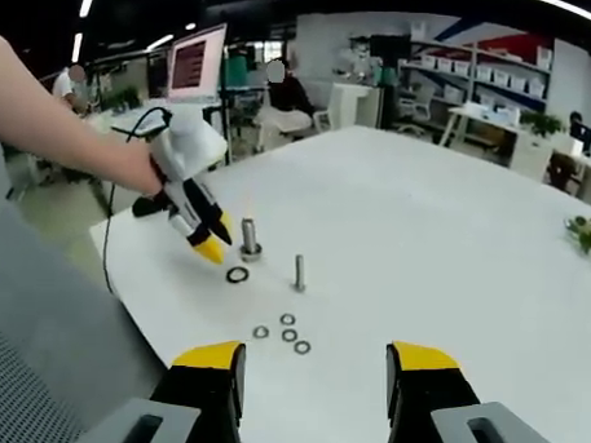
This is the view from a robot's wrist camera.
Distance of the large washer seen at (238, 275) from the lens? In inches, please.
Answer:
15.5 inches
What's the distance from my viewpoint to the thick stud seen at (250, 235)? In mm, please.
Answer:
403 millimetres
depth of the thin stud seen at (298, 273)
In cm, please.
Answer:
34.9 centimetres
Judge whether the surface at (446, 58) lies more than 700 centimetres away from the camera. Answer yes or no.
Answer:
no
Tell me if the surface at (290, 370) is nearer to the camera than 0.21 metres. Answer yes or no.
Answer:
no
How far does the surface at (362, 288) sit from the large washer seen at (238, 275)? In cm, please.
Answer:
18.0 centimetres
